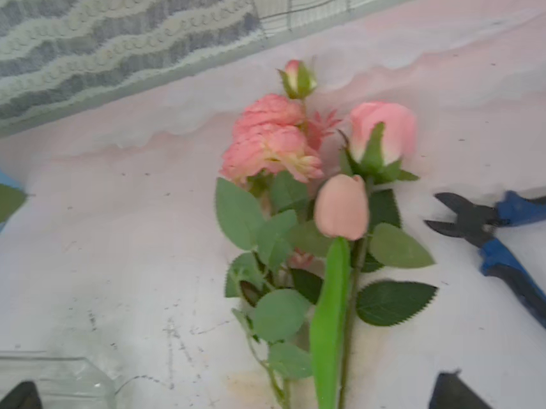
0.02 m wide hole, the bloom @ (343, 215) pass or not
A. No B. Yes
A
